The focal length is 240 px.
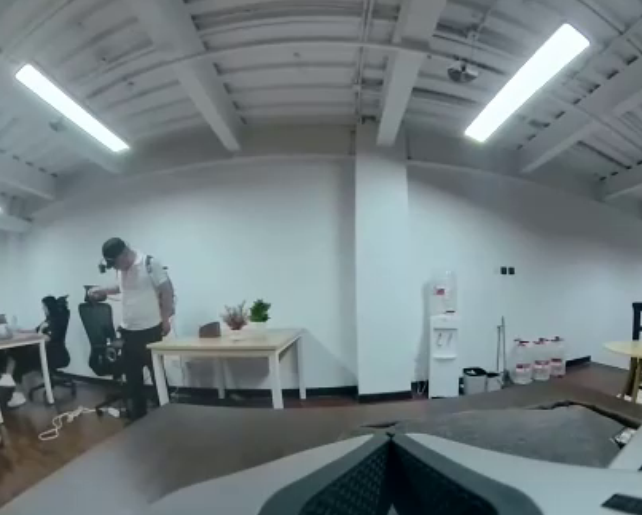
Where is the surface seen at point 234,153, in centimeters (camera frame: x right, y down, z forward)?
(-103.4, -122.2, 288.3)

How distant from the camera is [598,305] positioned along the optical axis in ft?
6.945

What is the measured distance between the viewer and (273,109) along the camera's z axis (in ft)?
8.637

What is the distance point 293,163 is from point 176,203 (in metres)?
1.475

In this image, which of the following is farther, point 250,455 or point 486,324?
point 486,324

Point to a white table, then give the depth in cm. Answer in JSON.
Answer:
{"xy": [230, 346], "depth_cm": 157.4}

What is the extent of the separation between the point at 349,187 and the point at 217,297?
190.1 centimetres

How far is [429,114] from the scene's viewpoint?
2.439 metres

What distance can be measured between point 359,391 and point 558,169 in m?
4.294

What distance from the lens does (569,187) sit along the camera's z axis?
247.6 centimetres

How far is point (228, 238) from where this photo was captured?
2.776 m

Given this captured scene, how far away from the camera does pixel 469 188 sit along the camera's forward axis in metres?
2.653

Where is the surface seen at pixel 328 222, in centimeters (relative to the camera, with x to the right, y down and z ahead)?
(8.2, -38.6, 270.9)

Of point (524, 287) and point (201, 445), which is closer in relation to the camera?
point (201, 445)

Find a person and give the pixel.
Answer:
(134,322)

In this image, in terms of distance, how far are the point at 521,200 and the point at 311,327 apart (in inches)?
126.74

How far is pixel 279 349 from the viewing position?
1.618 metres

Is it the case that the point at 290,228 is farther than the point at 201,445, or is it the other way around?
the point at 290,228

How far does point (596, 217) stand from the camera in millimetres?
2370
